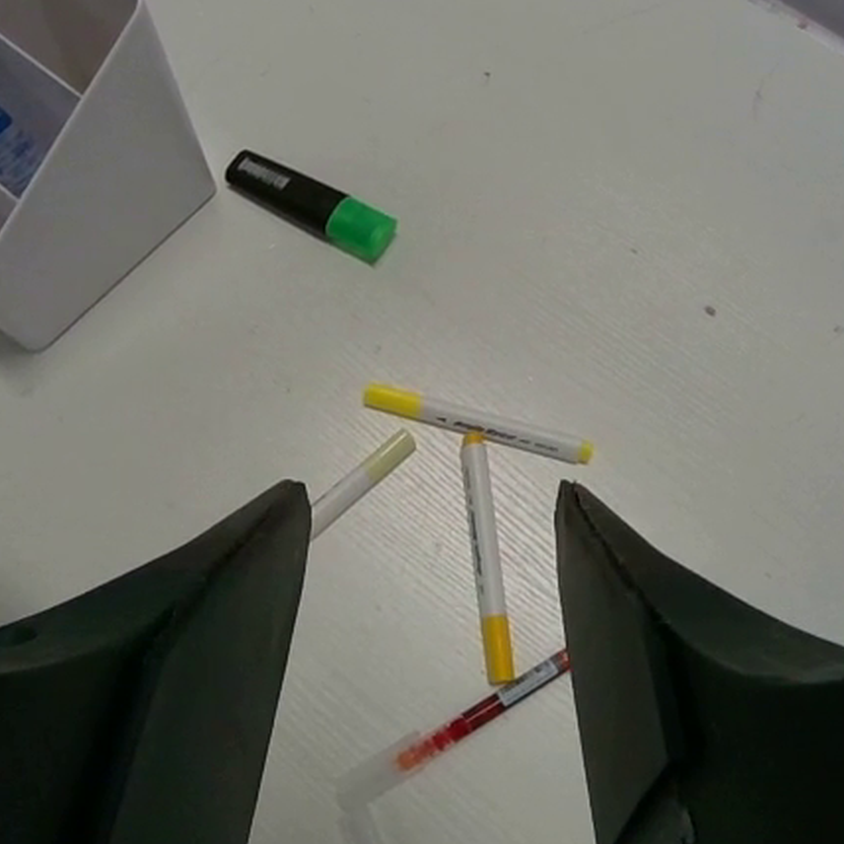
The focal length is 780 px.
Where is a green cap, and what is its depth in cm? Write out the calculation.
Pixel: (365, 231)
Edge pixels: (330, 215), (388, 244)
Size in the image = sqrt((388 - 330)^2 + (244 - 215)^2) = 65 px
True size: about 3.7 cm
Distance = focal length * true size / size in the image = 780 * 3.7 / 65 = 44.4 cm
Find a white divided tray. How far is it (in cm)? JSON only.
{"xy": [32, 20], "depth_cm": 39.3}
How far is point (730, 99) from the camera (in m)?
0.488
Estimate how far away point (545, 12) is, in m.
0.508
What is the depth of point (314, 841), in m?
0.340
